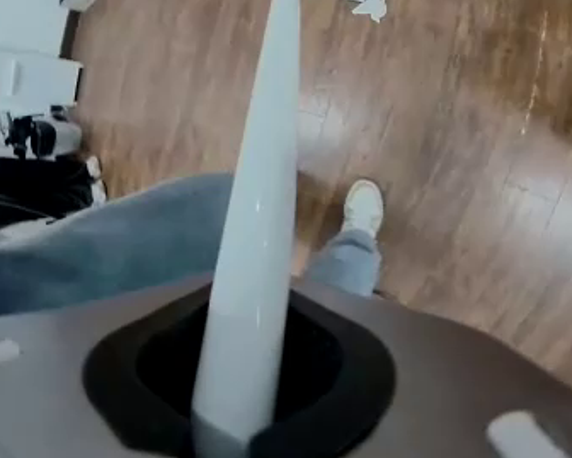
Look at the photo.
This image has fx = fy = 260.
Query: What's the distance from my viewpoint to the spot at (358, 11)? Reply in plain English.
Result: It's roughly 53.1 centimeters from the lens.
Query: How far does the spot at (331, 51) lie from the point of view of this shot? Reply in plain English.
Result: Estimated at 60.5 centimeters.
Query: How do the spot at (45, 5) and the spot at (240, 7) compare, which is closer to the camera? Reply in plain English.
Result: The spot at (240, 7), I think.
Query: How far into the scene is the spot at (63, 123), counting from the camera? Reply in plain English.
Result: Looks like 120.0 centimeters.
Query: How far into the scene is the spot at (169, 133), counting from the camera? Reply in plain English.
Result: Roughly 94.5 centimeters.
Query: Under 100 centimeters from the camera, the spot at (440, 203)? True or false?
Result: True.
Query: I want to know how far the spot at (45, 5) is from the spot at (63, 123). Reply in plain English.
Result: Close to 84.8 centimeters.
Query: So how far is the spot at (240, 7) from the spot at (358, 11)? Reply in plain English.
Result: Best guess: 41.6 centimeters.
